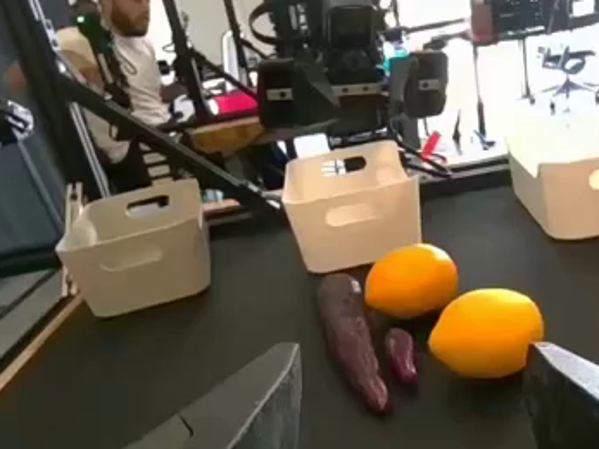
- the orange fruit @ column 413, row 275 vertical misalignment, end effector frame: down: 9.5 cm
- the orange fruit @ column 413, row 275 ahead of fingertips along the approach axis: 31.7 cm
